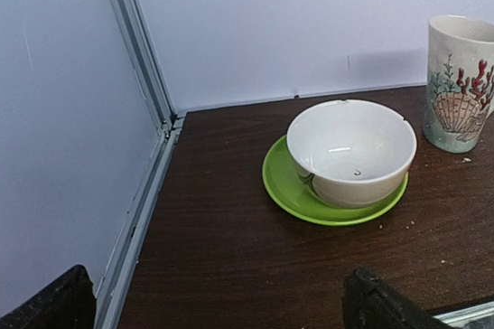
Pretend the robot grabs the shell mug and brings it to the green saucer at column 294, row 195. Does the gripper carry it left or right in the frame?
left

To get the green saucer at column 294, row 195 to the shell mug, which way does it have to go in the frame: down or up?
up

